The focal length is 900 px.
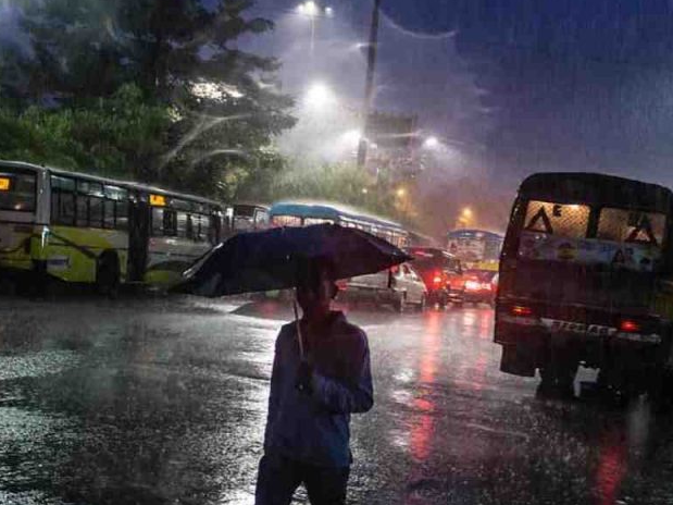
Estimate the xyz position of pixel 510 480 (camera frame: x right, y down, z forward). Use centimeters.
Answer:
(147, 192, 755)

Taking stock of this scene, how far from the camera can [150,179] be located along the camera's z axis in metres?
35.6

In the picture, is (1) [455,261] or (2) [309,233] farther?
(1) [455,261]

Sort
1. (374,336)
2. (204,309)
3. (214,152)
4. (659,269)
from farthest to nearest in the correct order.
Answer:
(214,152) → (204,309) → (374,336) → (659,269)

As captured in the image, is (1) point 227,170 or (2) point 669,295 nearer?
(2) point 669,295

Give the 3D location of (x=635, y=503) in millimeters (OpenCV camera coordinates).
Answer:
(2398, 2010, 7119)

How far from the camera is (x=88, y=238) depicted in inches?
953

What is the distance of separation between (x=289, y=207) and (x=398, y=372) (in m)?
20.3

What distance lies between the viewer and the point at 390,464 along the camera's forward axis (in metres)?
7.86

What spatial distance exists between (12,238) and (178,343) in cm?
886

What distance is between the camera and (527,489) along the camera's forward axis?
7295mm

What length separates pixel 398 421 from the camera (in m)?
9.90

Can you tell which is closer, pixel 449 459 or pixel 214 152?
pixel 449 459

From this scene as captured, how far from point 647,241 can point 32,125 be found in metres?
21.5

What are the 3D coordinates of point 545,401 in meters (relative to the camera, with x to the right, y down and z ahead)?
(2.92, 2.07, 12.48)

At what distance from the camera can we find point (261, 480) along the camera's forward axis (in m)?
3.99

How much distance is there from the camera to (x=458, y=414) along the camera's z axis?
35.1 feet

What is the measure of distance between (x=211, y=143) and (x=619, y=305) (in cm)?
2660

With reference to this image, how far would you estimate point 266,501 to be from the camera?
12.9 feet

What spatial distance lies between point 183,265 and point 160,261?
1.13 metres

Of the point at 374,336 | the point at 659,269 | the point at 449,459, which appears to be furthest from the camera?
the point at 374,336

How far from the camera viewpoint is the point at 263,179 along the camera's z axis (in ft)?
138

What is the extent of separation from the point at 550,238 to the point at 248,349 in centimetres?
533
